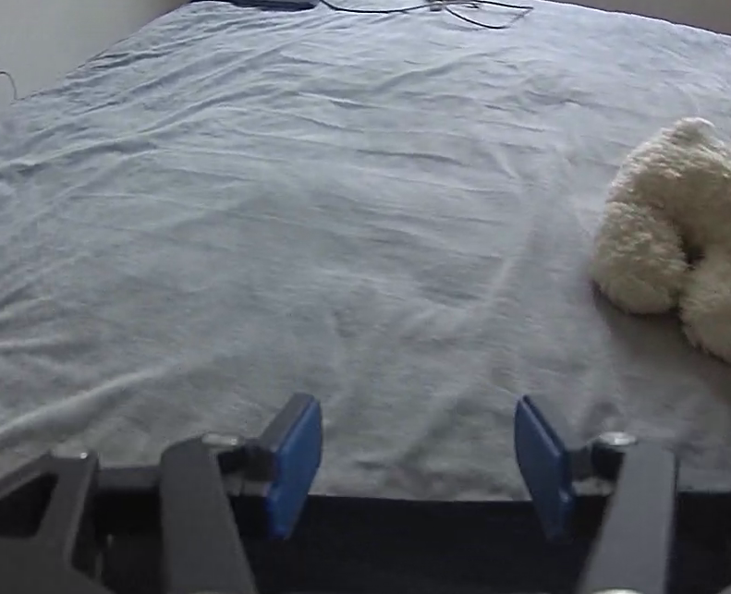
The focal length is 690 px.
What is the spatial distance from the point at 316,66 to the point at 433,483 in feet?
2.349

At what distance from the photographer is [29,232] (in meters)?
0.593

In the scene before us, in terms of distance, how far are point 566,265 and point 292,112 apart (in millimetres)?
414

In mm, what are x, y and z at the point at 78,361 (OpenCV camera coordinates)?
(-207, 49, 468)

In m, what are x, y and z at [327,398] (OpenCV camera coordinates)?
(-0.025, 0.067, 0.453)

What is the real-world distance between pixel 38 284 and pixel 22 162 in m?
0.246

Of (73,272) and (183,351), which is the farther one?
(73,272)

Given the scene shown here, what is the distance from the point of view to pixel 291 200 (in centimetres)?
65.1

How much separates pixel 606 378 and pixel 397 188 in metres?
0.301

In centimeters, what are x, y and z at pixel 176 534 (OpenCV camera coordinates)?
(-2.2, 2.8, 7.6)

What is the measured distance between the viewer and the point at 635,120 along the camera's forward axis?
83.4 centimetres

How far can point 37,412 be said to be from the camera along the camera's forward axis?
428 millimetres

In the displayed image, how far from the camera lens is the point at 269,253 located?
58.1 centimetres

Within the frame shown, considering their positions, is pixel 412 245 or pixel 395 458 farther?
pixel 412 245

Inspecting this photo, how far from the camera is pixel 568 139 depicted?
0.772 metres

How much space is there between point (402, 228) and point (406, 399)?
209 millimetres

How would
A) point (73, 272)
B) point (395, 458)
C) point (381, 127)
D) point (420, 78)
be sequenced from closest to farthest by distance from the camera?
point (395, 458) → point (73, 272) → point (381, 127) → point (420, 78)

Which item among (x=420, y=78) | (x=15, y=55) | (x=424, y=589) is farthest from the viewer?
(x=15, y=55)

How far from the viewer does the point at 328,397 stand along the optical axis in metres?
0.453

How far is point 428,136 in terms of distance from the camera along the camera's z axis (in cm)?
77.3

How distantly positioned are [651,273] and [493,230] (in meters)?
0.159

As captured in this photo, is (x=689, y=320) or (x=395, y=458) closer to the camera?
(x=395, y=458)

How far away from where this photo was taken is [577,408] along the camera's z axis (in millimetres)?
440
